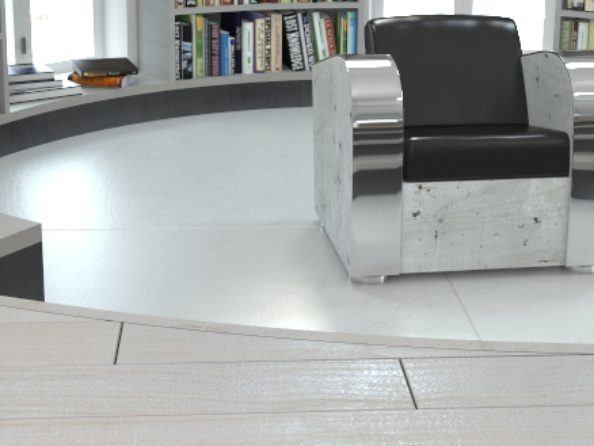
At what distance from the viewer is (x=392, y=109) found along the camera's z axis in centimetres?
344

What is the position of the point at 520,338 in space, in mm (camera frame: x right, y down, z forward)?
(597, 306, 3250)

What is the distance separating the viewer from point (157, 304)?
3.45m

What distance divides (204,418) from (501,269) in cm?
252

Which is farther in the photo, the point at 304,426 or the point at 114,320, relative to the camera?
the point at 114,320

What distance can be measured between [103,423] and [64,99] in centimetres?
398

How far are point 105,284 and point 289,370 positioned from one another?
222cm

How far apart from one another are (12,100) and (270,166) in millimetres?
1153

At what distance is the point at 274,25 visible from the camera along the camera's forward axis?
5.68m

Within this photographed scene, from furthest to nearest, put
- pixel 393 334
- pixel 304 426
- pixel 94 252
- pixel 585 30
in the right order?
pixel 585 30
pixel 94 252
pixel 393 334
pixel 304 426

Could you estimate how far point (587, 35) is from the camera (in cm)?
555

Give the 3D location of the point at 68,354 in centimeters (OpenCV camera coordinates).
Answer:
(-28, 16, 149)

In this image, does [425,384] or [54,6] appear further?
[54,6]

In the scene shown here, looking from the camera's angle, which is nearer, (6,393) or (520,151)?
(6,393)

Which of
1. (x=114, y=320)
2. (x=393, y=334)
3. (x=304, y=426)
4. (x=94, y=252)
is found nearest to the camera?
(x=304, y=426)

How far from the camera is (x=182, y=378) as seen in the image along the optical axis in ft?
4.68

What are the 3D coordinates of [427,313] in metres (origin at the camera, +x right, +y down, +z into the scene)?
(0.37, 0.25, 3.40)

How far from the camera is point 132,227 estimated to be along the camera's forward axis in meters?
4.09

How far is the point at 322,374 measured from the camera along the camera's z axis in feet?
4.72

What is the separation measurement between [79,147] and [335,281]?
1834mm

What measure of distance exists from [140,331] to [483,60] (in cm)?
262

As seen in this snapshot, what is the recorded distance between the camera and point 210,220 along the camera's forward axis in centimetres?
417

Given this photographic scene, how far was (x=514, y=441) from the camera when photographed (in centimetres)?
129
